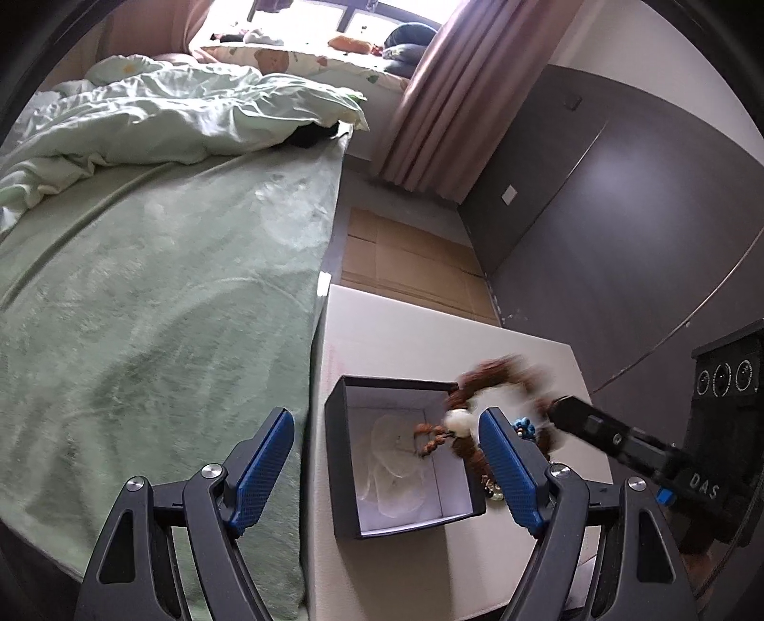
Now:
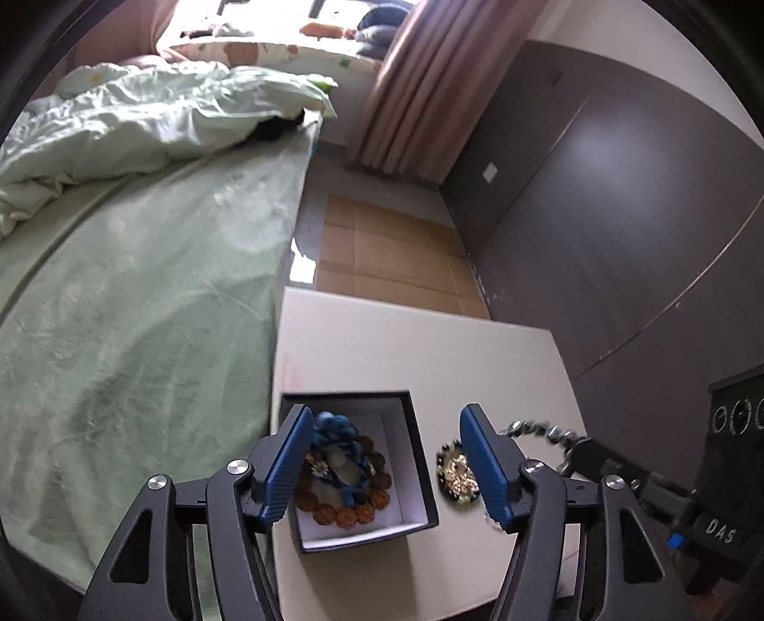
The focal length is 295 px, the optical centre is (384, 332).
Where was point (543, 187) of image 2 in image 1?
[561, 210]
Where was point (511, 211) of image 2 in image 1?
[529, 233]
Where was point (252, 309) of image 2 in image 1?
[297, 301]
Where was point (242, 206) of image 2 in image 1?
[283, 204]
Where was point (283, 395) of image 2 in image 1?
[342, 379]
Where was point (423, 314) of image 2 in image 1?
[458, 320]
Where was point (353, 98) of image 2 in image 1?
[379, 114]
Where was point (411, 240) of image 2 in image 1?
[430, 257]
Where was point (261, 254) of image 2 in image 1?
[304, 251]
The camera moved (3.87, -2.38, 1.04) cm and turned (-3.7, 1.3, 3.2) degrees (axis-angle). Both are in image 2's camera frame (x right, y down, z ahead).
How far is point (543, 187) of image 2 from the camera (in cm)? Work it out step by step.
Match in image 1: (561, 210)
Lens distortion: too large to triangulate
Depth ≈ 89.4 cm
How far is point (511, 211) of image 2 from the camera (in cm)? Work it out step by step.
Match in image 1: (529, 233)
Lens distortion: too large to triangulate
Depth ≈ 106.5 cm
